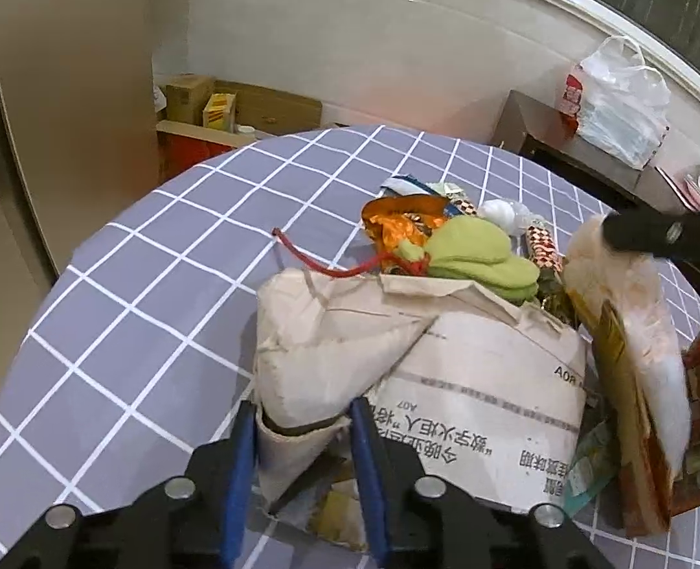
What distance separates the spot at pixel (444,227) from the camera?
19.9 cm

At what distance from the camera does the spot at pixel (22,82) appear?
43.9 cm

Need to know how much deeper the spot at pixel (476,48) is than the spot at pixel (28,354).
79.2 cm

The spot at pixel (11,116) and the spot at pixel (160,50): how much farther off is the second one?
68.1 cm

